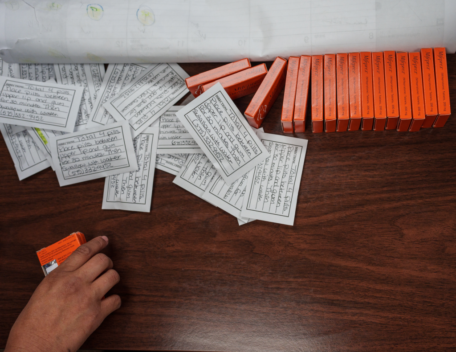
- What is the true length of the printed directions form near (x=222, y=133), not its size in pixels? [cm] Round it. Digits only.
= 8
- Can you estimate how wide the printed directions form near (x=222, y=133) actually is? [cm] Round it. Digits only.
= 5
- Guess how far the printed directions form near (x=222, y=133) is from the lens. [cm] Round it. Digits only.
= 39
